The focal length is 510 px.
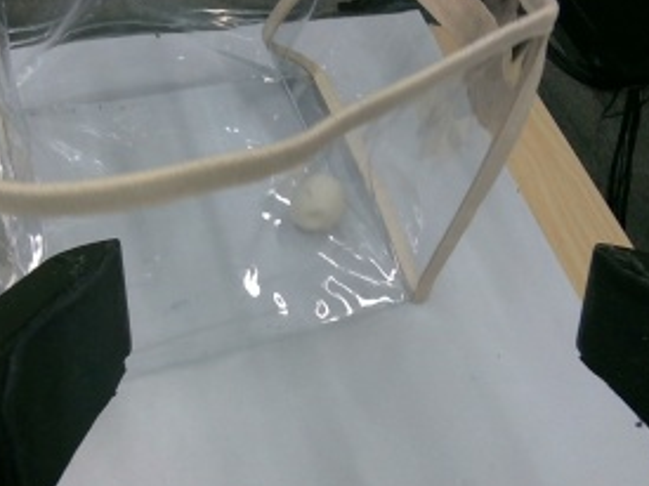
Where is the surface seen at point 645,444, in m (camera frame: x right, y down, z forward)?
(0.212, 0.133, 0.345)

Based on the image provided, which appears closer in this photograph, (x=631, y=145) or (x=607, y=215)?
(x=607, y=215)

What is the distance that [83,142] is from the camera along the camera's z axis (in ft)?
1.15

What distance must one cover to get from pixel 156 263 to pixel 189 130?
107 millimetres

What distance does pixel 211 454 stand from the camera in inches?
11.17

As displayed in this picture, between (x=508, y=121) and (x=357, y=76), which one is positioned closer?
(x=508, y=121)

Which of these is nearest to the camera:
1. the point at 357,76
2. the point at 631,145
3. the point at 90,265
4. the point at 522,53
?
the point at 90,265

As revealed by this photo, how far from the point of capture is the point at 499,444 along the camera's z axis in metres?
0.32

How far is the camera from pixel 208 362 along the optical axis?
0.30 meters

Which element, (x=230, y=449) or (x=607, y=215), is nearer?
(x=230, y=449)

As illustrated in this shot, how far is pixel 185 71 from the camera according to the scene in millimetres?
392

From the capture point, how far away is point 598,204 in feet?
1.49

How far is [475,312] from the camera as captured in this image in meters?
0.36

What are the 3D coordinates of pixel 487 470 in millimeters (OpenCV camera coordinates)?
(98, 138, 315)

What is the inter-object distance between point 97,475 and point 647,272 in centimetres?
27.8

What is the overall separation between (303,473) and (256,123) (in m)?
0.25

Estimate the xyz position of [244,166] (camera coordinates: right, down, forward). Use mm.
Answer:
(-19, -18, 122)

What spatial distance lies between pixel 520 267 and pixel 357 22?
0.26 meters

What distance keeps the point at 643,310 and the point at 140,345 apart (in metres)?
0.28

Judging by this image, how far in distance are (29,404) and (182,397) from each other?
24.6 centimetres

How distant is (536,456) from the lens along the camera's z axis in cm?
32.5

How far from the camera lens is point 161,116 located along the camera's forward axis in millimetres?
373

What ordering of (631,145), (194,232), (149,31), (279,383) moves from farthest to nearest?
(631,145)
(149,31)
(194,232)
(279,383)
